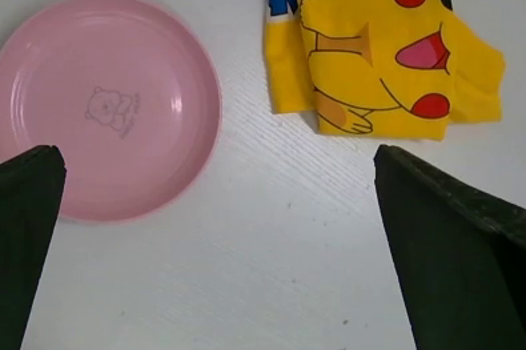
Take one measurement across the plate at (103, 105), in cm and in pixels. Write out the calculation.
True span ≈ 20.4 cm
Edge pixels: (18, 27), (192, 182)
Apparent span = √((192 - 18)² + (182 - 27)²) = 233 px
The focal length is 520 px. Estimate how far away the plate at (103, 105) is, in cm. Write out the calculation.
Depth = focal length × true span / apparent span = 520 × 20.4 / 233 = 45.5 cm
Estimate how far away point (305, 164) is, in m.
0.52
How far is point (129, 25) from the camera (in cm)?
48.1
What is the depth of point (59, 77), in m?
0.46
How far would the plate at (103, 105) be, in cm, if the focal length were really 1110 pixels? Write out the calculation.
Depth = focal length × true span / apparent span = 1110 × 20.4 / 233 = 97.2 cm
